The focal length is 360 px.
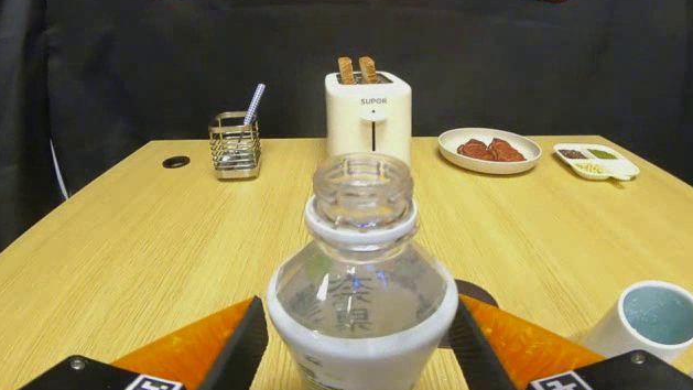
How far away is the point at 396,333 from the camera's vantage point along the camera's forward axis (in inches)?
4.31

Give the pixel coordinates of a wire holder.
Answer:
[235, 144]

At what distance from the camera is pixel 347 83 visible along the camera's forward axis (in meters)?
0.53

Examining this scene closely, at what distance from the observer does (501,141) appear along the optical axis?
64.2cm

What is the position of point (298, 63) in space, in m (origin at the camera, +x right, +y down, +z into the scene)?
(-0.103, -0.309, 0.696)

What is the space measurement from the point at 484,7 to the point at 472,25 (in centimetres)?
6.1

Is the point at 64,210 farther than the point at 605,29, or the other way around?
the point at 605,29

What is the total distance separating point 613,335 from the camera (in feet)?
0.56

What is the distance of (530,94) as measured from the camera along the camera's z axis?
74.5 cm

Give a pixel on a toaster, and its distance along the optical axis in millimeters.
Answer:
(368, 115), 455 millimeters

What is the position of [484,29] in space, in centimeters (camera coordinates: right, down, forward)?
(30.0, -40.7, 66.5)

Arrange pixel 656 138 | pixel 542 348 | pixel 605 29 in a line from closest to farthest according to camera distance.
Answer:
pixel 542 348, pixel 605 29, pixel 656 138

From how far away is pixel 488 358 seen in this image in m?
0.10

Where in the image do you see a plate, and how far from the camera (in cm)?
[489,151], 60.8 cm

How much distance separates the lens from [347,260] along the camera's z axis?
11.2 centimetres

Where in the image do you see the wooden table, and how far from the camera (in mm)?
(141, 263), 352 mm

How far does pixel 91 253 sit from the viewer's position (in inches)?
13.94

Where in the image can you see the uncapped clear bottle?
[361,302]

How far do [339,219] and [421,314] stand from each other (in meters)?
0.05

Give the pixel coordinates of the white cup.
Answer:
(652,324)

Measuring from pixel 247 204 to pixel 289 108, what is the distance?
353 millimetres

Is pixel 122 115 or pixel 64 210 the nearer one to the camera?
pixel 64 210

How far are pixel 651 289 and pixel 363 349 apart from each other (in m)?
0.23
